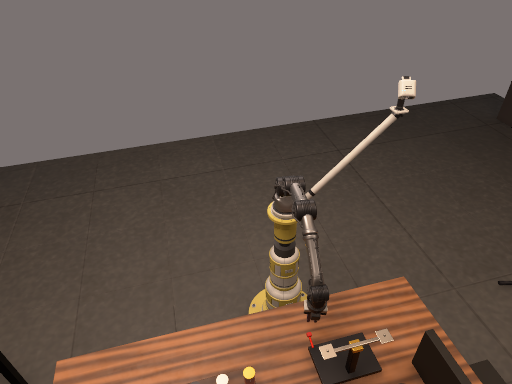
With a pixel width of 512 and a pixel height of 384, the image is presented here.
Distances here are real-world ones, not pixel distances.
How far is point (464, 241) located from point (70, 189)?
3.343m

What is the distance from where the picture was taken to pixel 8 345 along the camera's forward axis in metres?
2.219

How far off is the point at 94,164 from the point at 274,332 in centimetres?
297.0

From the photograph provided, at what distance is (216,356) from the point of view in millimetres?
1380

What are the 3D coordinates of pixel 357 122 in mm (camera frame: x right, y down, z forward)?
(1168, -800, 4297)

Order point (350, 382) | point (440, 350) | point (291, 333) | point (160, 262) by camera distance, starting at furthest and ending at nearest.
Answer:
point (160, 262), point (291, 333), point (350, 382), point (440, 350)

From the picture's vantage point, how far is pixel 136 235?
2.927 meters

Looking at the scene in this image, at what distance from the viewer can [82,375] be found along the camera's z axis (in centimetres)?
133.7

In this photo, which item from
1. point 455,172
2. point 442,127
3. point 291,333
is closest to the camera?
point 291,333

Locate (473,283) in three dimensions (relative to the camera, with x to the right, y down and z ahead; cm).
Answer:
(144.5, 60.8, 248.1)

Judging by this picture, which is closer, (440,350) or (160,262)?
(440,350)

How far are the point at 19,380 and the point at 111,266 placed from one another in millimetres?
889

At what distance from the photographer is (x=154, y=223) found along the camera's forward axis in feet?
9.946

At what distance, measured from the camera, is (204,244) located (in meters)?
2.830

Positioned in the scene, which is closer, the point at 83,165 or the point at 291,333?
the point at 291,333

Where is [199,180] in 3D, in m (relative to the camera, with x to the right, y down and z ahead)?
(-0.527, -0.107, 3.484)

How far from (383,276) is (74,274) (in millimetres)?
2152

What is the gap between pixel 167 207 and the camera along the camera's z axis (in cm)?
318.7

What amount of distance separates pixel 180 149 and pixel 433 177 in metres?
2.495

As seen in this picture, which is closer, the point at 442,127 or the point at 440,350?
the point at 440,350

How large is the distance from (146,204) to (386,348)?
2378 mm

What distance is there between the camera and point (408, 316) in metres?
1.489

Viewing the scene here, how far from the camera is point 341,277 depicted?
100.37 inches
